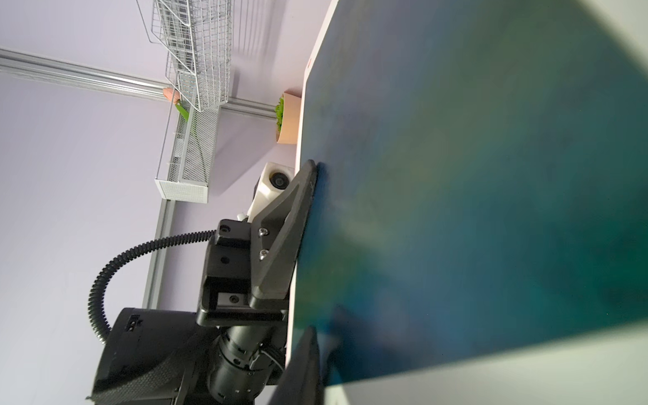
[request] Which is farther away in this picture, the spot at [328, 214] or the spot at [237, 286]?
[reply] The more distant is the spot at [237, 286].
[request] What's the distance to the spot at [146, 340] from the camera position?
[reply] That's 0.208 m.
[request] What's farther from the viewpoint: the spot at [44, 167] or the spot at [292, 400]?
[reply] The farther one is the spot at [44, 167].
